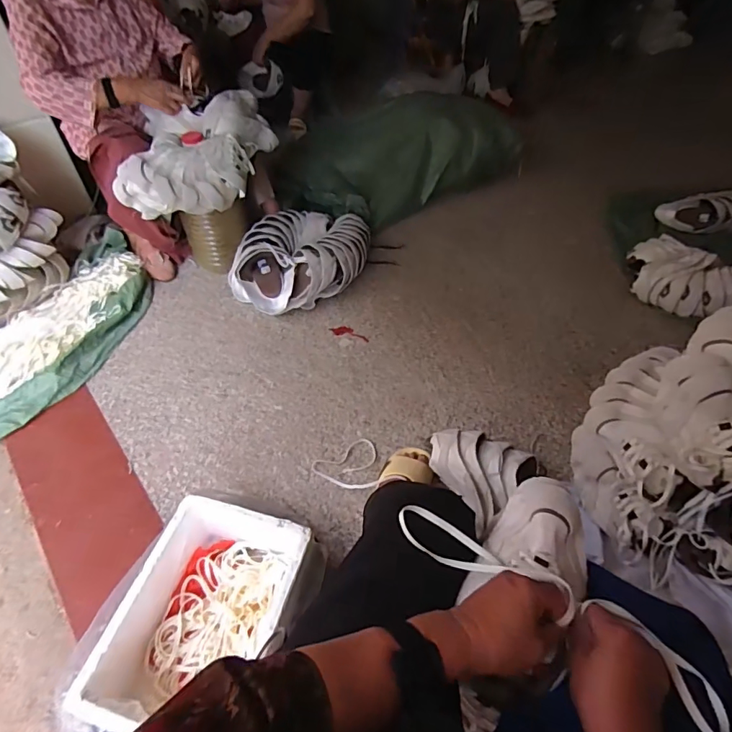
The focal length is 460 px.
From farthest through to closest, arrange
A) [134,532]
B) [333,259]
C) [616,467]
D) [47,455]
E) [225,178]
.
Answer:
[333,259]
[225,178]
[47,455]
[134,532]
[616,467]

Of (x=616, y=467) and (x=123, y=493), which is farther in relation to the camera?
(x=123, y=493)

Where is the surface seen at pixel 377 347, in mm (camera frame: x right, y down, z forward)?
(34, -52, 1310)

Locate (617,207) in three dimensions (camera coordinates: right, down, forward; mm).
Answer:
(948, -596, 1750)

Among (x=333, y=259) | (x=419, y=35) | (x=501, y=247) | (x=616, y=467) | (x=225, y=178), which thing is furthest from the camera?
(x=419, y=35)

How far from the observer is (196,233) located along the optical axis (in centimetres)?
146.7

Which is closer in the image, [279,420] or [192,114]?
[279,420]

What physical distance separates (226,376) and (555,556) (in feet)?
3.187

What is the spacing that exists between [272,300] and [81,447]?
614 millimetres

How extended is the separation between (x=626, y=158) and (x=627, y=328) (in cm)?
99.0

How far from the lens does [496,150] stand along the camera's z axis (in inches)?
69.92

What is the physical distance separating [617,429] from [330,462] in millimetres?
593

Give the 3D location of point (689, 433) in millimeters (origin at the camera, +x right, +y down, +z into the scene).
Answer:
(496, 103, 711)

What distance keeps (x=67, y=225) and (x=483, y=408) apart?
1.433 meters

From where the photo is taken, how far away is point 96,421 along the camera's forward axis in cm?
116.2

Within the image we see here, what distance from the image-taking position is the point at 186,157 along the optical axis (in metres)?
1.197

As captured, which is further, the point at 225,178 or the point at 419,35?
the point at 419,35

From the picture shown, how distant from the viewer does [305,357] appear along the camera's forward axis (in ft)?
4.221

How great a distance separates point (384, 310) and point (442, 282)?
0.231 meters

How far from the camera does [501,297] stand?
1.441m

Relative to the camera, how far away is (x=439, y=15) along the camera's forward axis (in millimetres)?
2259

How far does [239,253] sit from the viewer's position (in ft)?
4.655

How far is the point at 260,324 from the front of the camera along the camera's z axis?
1371mm
